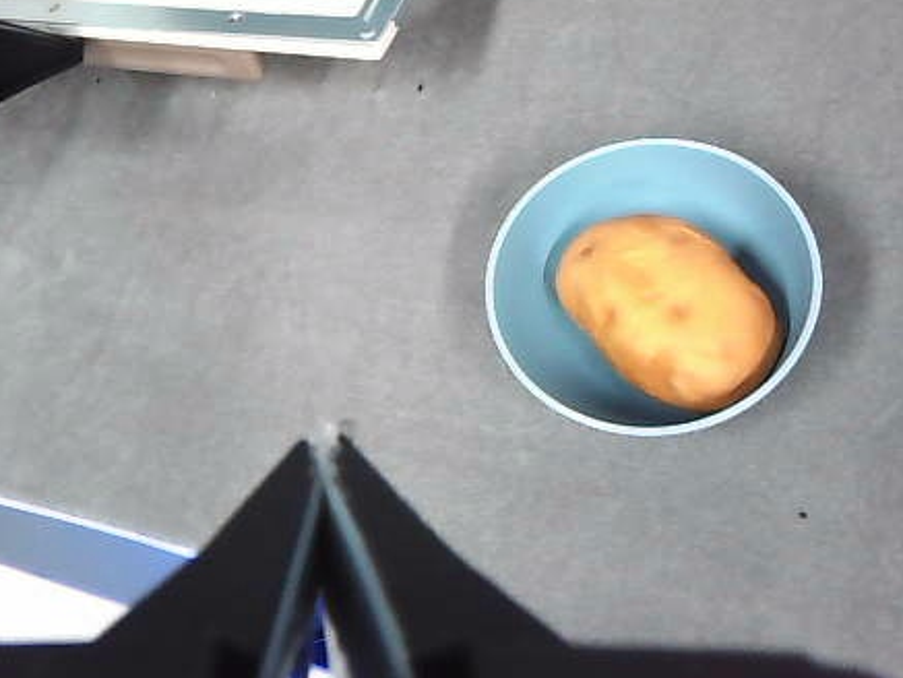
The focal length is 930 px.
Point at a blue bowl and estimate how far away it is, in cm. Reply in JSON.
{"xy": [678, 178], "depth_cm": 38.4}
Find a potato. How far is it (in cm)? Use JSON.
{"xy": [656, 292], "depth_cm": 34.8}
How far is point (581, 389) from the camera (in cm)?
38.0
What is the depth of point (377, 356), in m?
0.447
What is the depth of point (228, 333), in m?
0.483
